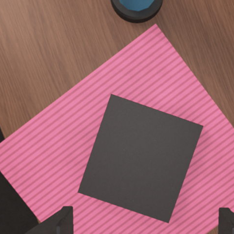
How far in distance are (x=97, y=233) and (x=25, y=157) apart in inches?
7.21

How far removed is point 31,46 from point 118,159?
9.51 inches

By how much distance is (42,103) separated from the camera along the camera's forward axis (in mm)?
422

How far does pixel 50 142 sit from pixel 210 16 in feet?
1.14

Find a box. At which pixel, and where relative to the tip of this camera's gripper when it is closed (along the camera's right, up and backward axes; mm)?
(140, 158), offset (20, -3, -234)

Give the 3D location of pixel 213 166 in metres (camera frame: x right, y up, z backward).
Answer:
(0.167, -0.087, -0.395)

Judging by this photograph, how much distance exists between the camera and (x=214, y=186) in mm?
396

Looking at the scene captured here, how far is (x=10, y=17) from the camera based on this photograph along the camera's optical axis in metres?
0.42

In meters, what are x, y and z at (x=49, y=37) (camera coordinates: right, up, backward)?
(-0.113, 0.135, -0.416)

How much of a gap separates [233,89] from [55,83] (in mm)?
306

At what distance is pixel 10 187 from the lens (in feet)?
2.95

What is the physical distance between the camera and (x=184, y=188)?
402 millimetres

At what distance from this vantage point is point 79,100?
415mm

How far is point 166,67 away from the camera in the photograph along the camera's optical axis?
397 millimetres

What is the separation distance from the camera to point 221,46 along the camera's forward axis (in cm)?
38.7
